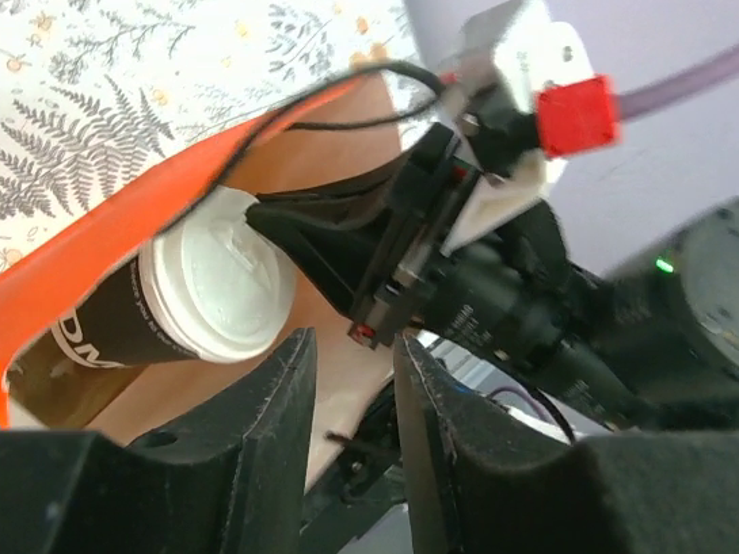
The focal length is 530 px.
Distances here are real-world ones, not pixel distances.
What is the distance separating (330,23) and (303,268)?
16.54 inches

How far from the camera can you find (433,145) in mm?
208

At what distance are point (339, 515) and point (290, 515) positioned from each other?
1.704 ft

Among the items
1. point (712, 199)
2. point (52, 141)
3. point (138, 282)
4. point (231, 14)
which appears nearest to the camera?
point (138, 282)

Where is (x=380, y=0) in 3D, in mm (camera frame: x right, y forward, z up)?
(13, 647, 338)

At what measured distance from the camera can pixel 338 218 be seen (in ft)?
0.790

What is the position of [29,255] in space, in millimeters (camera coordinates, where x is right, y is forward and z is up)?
(-247, 378, 16)

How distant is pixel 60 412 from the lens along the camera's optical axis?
0.385m

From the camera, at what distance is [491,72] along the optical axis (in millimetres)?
146

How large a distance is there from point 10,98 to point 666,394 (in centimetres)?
44.2

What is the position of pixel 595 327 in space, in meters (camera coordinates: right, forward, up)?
(0.084, 0.197, -0.019)

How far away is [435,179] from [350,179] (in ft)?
0.206

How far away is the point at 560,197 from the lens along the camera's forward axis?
2.257 ft

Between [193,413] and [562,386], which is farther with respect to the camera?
[562,386]

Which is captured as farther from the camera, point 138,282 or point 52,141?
point 52,141

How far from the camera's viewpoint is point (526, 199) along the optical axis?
170 mm

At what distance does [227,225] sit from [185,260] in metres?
0.034

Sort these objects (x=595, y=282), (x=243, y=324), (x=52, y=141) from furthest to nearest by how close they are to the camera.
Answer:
(x=52, y=141) → (x=243, y=324) → (x=595, y=282)

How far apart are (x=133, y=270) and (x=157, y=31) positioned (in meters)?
0.310

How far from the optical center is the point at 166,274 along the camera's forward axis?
233 millimetres

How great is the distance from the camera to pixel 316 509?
0.548 metres

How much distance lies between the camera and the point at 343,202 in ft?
0.794

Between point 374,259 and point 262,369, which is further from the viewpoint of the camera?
point 374,259
